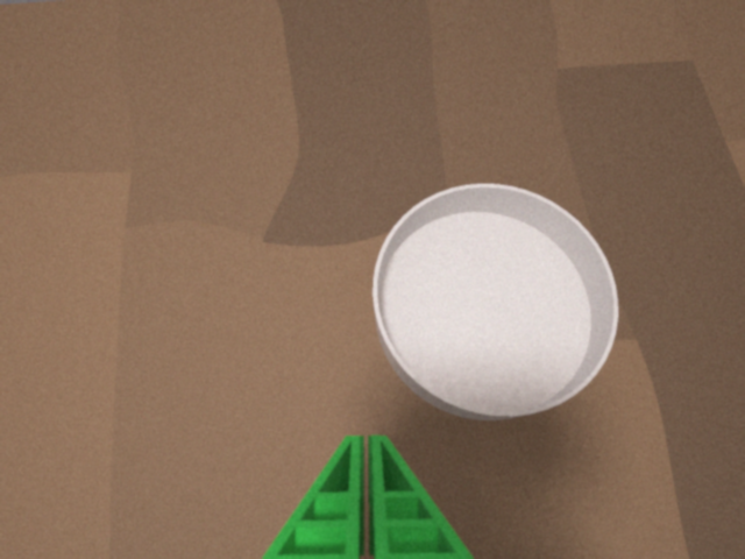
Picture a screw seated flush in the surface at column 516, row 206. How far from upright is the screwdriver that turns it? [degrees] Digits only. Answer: 87
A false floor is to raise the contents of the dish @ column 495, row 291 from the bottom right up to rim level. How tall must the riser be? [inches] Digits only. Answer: 0.6
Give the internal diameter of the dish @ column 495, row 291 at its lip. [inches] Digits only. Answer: 2.9
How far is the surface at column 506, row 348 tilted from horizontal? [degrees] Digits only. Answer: 0
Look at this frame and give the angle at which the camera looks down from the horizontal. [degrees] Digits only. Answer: 69
